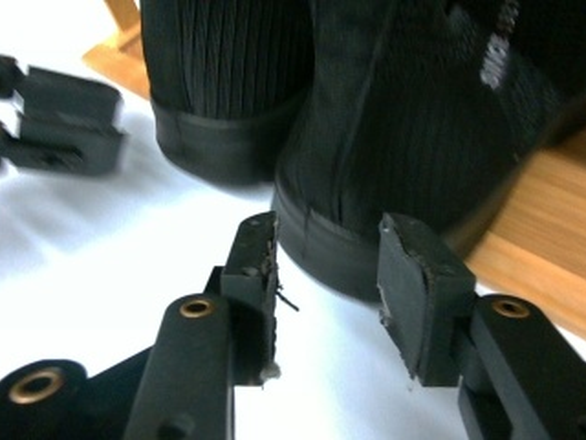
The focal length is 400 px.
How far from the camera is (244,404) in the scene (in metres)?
0.163

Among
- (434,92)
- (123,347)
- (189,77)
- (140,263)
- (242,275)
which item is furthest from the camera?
(140,263)

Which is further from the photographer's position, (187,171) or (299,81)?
(187,171)

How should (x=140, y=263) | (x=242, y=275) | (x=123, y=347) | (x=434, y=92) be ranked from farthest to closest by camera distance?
(x=140, y=263)
(x=123, y=347)
(x=434, y=92)
(x=242, y=275)

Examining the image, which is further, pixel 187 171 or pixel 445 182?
pixel 187 171

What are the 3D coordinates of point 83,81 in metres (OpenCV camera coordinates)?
(-0.098, -0.064, 0.184)

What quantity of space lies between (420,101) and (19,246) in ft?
0.714

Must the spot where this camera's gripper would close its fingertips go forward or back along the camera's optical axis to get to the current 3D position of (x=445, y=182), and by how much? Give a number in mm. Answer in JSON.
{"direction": "forward", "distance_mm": 25}

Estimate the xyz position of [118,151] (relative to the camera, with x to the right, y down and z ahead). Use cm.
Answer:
(-7.3, -2.9, 16.7)

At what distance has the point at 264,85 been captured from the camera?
166 millimetres

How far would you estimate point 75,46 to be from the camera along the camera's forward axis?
30.2 cm

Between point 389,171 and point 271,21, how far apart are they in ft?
0.240

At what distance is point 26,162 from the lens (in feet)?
0.504

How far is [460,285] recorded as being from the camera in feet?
0.238

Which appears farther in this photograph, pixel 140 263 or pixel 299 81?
pixel 140 263

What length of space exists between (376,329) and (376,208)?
0.059m

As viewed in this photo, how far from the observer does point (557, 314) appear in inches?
6.29

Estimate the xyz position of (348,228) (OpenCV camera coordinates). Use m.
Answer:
(0.020, 0.003, 0.144)

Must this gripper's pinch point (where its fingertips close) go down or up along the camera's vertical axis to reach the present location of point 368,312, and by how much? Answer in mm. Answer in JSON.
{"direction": "down", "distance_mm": 34}

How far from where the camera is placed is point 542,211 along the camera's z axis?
0.593 feet

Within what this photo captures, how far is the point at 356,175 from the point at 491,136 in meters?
0.048

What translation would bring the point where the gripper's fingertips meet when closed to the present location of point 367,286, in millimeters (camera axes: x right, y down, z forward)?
(20, 20, 46)

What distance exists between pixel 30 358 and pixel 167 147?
0.118 meters

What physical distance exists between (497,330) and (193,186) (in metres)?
0.185

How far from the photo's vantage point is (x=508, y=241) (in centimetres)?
17.4

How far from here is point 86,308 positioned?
0.635ft

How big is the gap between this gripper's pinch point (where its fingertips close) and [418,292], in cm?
3.9
